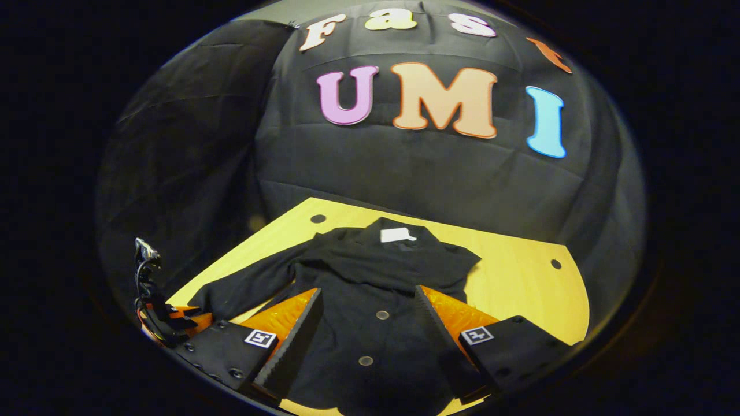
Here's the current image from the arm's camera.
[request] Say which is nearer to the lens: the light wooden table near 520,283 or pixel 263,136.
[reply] It's the light wooden table near 520,283.
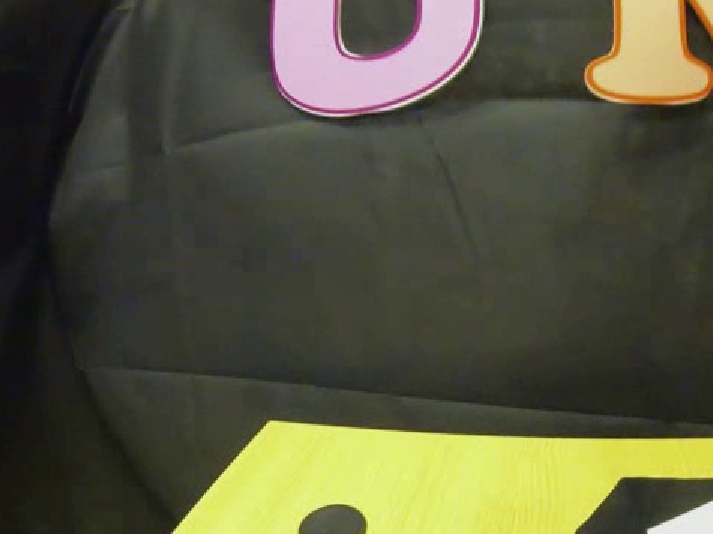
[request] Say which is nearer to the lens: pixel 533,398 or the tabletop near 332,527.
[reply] It's the tabletop near 332,527.
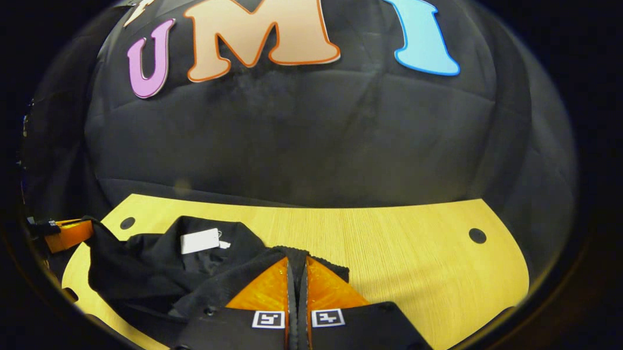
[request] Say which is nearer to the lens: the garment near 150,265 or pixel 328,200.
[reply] It's the garment near 150,265.
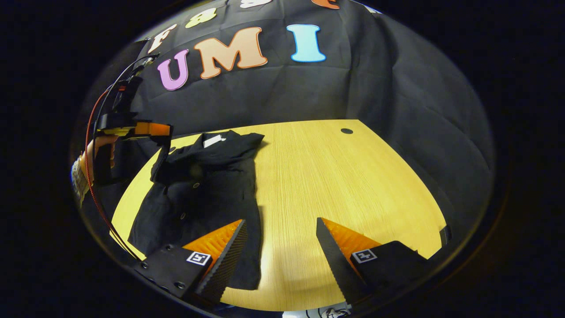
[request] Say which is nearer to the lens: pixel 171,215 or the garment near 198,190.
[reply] It's pixel 171,215.
